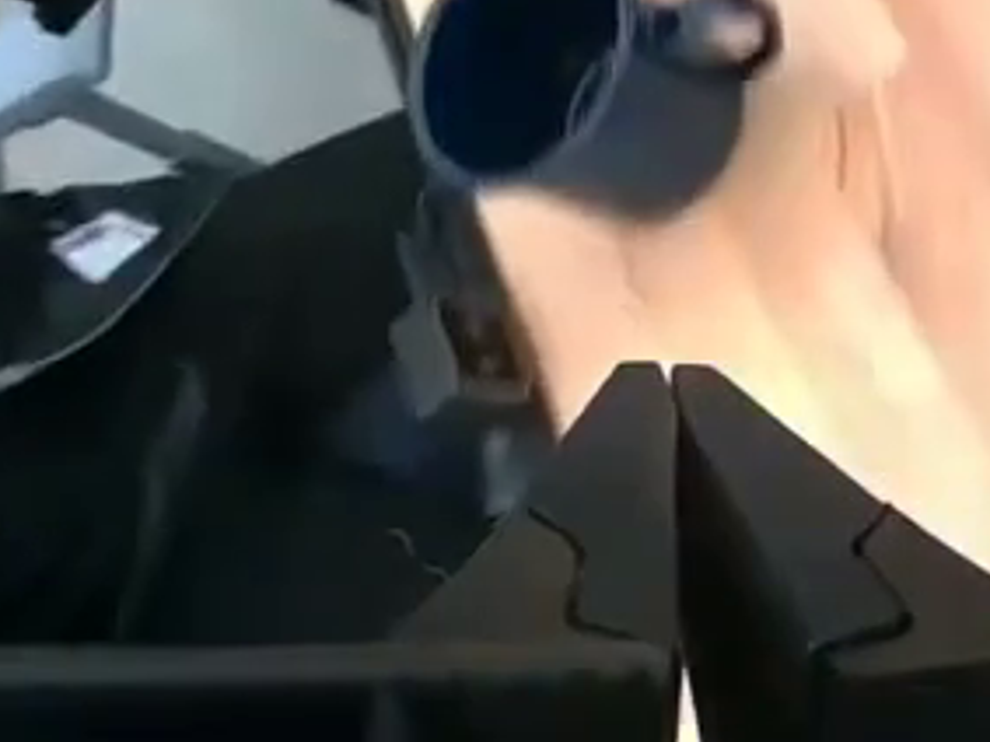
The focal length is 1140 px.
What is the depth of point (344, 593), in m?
0.803
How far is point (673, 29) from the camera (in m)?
0.387
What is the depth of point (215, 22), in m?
2.165
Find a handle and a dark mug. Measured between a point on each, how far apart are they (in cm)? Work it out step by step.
Handle: at (711, 33), depth ≈ 39.3 cm
Dark mug: at (603, 138), depth ≈ 37.5 cm
Offset in the image plane ≈ 5.3 cm
Depth offset = 39.3 − 37.5 = 1.8 cm
Total distance = √(offset in the image plane² + depth offset²) = √(5.3² + 1.8²) = 5.6 cm
